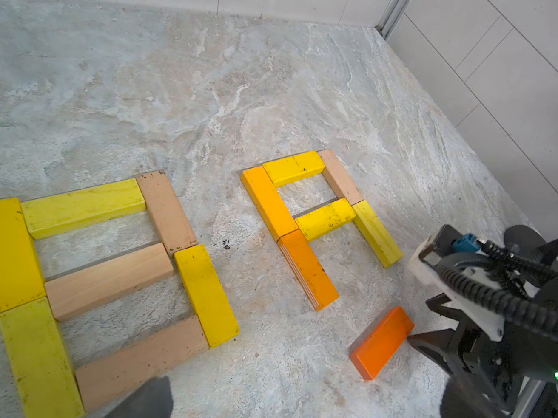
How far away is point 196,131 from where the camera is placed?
1.230ft

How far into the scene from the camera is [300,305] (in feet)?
0.98

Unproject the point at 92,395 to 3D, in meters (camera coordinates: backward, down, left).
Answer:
(-0.211, 0.125, 0.132)

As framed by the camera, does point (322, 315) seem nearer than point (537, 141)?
Yes

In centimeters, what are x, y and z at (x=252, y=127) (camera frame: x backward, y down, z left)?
(-40.8, -10.5, 3.5)

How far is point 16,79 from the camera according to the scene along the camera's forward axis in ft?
1.10

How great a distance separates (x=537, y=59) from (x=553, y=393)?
1.829 feet

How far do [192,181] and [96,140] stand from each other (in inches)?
4.06

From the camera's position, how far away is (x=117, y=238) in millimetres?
283

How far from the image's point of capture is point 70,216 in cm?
26.9

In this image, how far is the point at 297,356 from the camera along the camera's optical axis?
273mm

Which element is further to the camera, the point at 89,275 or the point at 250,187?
the point at 250,187

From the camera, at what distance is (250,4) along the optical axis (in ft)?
1.84

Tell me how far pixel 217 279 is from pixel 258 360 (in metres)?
0.08

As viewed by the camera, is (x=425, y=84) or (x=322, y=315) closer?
(x=322, y=315)

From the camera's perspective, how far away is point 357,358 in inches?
10.94

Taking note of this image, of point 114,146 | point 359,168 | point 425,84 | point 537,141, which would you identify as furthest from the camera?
point 425,84

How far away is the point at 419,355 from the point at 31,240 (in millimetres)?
393

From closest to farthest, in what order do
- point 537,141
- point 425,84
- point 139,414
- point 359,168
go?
point 139,414 < point 359,168 < point 537,141 < point 425,84

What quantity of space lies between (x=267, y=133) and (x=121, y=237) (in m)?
0.22

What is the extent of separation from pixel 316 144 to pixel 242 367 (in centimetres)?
30.2

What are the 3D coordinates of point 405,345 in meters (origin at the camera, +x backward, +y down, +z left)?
(-0.312, 0.149, -0.148)

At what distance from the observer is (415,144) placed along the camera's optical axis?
52.2cm
